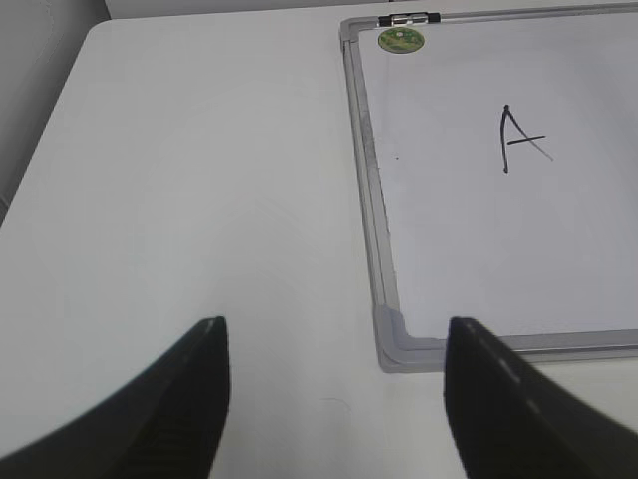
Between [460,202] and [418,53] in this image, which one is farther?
[418,53]

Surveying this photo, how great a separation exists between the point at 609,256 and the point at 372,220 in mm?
187

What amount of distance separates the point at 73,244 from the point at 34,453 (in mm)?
393

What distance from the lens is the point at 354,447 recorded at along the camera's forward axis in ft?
1.02

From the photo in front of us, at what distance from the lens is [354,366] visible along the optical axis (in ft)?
1.13

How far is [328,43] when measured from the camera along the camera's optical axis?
1.956 ft

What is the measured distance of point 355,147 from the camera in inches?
18.96

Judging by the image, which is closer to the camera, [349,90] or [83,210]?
[83,210]

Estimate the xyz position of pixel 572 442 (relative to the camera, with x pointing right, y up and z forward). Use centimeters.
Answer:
(3.6, -3.1, 6.9)

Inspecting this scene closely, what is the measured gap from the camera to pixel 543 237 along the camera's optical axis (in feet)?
1.32

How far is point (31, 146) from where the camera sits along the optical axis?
55.9cm

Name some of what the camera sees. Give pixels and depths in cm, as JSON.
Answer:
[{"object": "white table", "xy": [200, 180], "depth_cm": 46.5}]

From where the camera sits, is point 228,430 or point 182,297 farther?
point 182,297

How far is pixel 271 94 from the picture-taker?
21.31 inches

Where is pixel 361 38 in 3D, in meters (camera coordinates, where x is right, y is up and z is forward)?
(0.051, 0.223, 0.595)

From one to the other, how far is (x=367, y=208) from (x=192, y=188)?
0.16 m

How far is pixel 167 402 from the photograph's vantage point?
82 millimetres

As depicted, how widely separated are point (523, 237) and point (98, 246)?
0.36m
